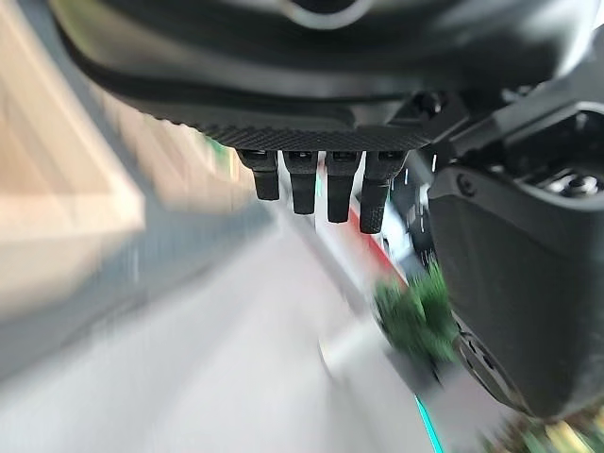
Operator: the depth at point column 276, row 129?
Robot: 67mm, roughly.
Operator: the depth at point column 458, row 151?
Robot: 64mm, roughly.
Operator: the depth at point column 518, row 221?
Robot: 55mm, roughly.
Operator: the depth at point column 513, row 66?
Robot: 45mm, roughly.
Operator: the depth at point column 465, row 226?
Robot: 68mm, roughly.
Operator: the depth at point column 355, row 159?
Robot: 116mm, roughly.
